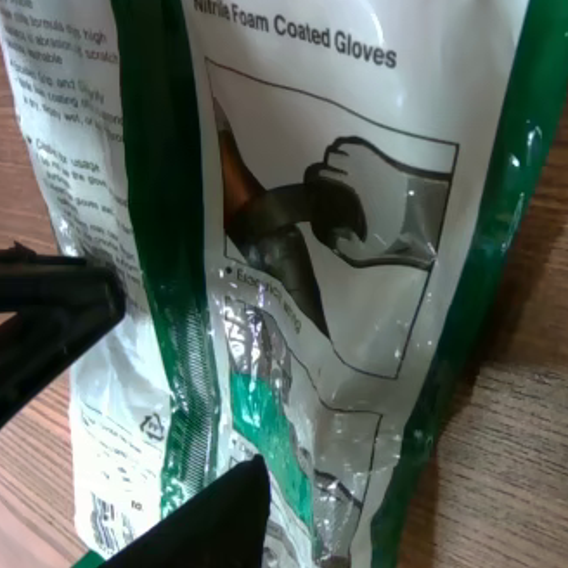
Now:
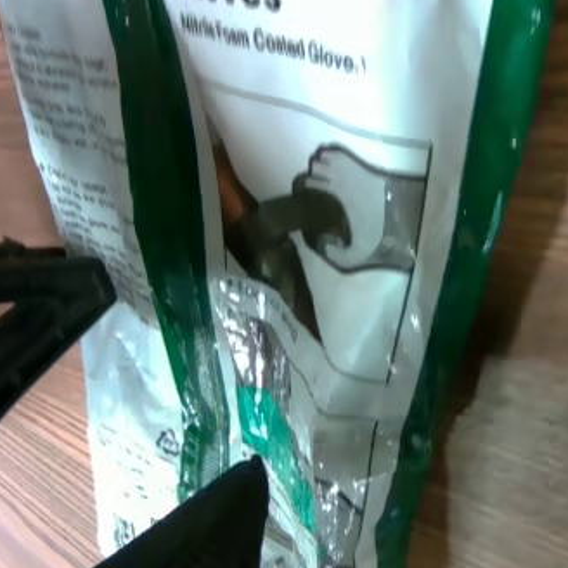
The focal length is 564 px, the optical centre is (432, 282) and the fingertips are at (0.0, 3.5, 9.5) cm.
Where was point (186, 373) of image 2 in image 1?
[176, 358]
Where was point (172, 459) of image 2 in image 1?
[156, 444]
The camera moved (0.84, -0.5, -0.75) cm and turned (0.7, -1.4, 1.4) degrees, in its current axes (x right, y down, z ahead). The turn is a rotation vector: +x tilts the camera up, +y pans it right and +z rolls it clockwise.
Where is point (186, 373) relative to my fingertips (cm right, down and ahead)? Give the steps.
In image 1: (176, 358)
Lens distortion: small
Corrected for the turn = (176, 358) rotated by (-0.7, 1.4, -1.4) degrees = (194, 370)
Parallax in x = 194 - 186 = 8 px, too small to triangulate
Estimated depth ~ 13.6 cm
Right of the camera = (x - centre x) * depth / focal length = (186 - 432) * 13.6 / 564 = -5.9 cm
Down from the camera = (y - centre y) * depth / focal length = (373 - 282) * 13.6 / 564 = 2.2 cm
Offset = (right, down, depth) - fingertips = (-5.9, 2.2, 13.6) - (0.0, 3.5, 9.5) = (-5.9, -1.3, 4.1) cm
Is that point where the fingertips would close? no
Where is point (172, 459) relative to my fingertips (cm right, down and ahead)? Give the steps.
In image 1: (156, 444)
Lens distortion: small
Corrected for the turn = (156, 444) rotated by (-0.7, 1.4, -1.4) degrees = (176, 456)
Parallax in x = 176 - 172 = 4 px, too small to triangulate
Estimated depth ~ 15.5 cm
Right of the camera = (x - centre x) * depth / focal length = (172 - 432) * 15.5 / 564 = -7.1 cm
Down from the camera = (y - centre y) * depth / focal length = (459 - 282) * 15.5 / 564 = 4.9 cm
Offset = (right, down, depth) - fingertips = (-7.1, 4.9, 15.5) - (0.0, 3.5, 9.5) = (-7.1, 1.4, 6.0) cm
Is that point where the fingertips would close? no
